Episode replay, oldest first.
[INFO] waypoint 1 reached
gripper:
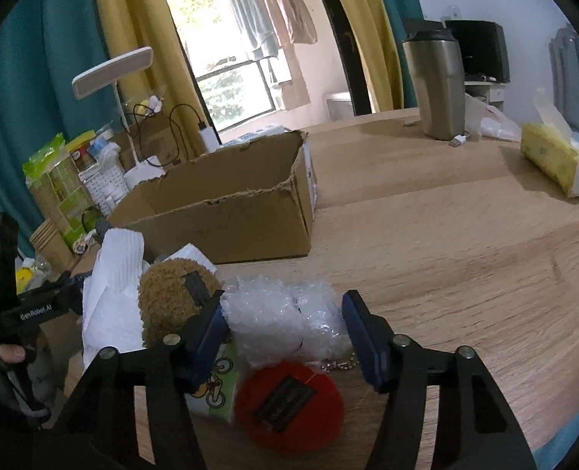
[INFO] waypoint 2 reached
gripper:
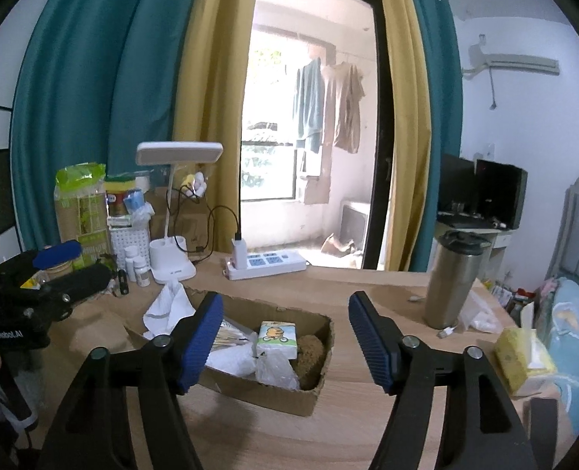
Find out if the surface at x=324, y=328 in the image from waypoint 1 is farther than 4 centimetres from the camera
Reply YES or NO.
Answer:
YES
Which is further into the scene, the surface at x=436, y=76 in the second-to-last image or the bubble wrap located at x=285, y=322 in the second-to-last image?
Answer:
The surface at x=436, y=76 in the second-to-last image
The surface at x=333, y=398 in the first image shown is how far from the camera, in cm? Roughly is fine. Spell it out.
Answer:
Nine centimetres
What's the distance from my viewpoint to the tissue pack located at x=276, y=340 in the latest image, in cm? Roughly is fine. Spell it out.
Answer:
Twenty-five centimetres
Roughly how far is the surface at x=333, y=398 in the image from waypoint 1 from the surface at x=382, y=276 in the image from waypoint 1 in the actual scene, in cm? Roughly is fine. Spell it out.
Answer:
Nine centimetres
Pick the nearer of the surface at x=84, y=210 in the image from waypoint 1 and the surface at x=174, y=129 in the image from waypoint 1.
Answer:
The surface at x=84, y=210 in the image from waypoint 1
